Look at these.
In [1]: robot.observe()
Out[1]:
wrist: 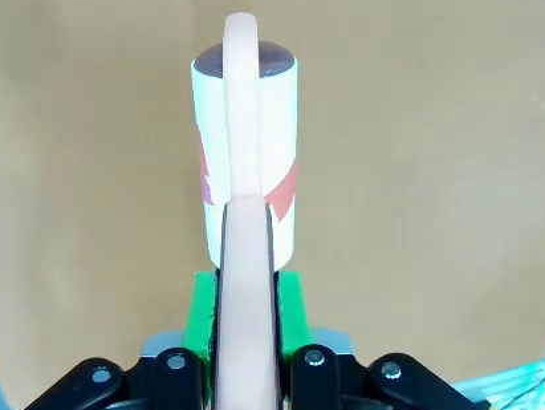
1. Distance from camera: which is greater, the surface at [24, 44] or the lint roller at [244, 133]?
The surface at [24, 44] is the farther one.
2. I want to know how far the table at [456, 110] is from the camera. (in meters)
Close to 0.416 metres.
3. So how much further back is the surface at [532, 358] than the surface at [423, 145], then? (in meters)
About 0.190 metres.
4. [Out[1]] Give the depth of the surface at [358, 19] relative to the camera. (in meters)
Looks like 0.363 metres.
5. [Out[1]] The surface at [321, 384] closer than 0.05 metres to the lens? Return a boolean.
false
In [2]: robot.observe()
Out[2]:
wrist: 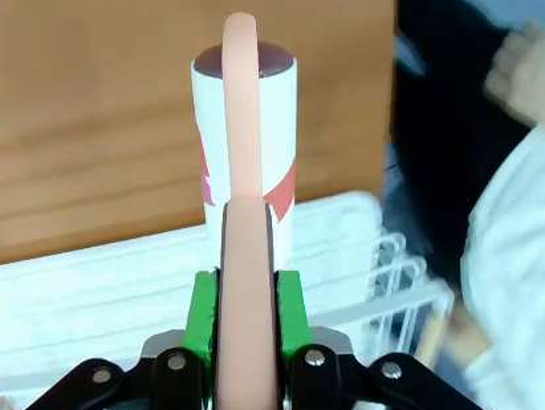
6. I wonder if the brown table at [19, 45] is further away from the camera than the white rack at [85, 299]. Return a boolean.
false
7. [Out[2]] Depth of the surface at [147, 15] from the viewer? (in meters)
Maybe 0.302 metres.
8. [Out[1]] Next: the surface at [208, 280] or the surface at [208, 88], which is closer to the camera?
The surface at [208, 280] is in front.
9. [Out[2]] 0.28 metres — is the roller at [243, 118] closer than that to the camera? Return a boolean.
true
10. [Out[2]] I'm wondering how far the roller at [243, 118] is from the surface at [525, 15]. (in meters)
Roughly 1.527 metres.
